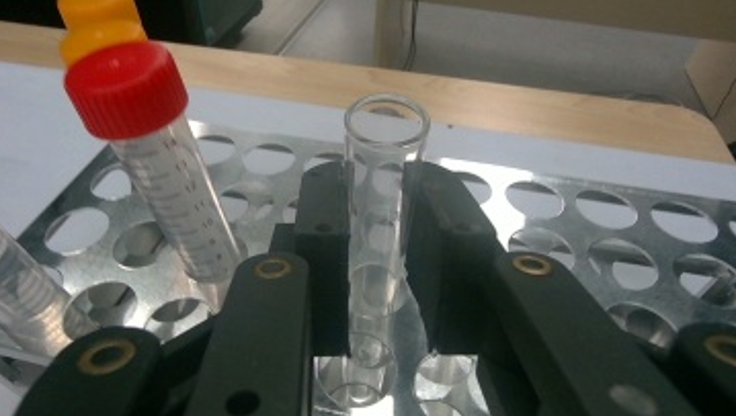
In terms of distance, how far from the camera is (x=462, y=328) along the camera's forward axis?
0.083 m

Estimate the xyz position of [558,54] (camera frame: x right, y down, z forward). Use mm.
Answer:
(796, -645, 1902)

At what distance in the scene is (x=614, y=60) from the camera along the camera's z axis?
1.891 m

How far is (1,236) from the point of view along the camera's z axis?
10.0 centimetres

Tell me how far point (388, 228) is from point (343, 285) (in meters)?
0.015

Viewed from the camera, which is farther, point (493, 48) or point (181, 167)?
point (493, 48)

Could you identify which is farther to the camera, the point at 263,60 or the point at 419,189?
the point at 263,60

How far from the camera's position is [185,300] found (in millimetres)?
118

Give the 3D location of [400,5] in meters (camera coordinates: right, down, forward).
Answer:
(0.102, -0.645, 1.414)

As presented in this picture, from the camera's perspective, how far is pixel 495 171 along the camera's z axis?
0.162m

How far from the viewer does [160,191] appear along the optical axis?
0.098m

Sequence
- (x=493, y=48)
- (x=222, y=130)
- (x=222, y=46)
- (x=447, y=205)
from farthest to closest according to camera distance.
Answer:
(x=493, y=48) > (x=222, y=46) > (x=222, y=130) > (x=447, y=205)

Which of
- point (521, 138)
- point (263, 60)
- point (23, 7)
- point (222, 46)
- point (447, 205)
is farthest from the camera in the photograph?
point (222, 46)

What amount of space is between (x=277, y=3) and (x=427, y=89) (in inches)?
81.85

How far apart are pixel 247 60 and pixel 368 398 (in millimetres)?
373

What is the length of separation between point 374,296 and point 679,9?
149.8 cm

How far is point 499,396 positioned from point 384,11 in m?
1.536

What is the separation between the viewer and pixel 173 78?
0.280 ft

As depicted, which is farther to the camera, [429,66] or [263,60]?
[429,66]

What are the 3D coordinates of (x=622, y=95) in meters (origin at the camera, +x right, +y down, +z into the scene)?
(0.939, -0.418, 1.692)

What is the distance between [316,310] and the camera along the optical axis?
80 mm

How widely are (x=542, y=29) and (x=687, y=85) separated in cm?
62.9

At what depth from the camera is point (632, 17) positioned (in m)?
1.263
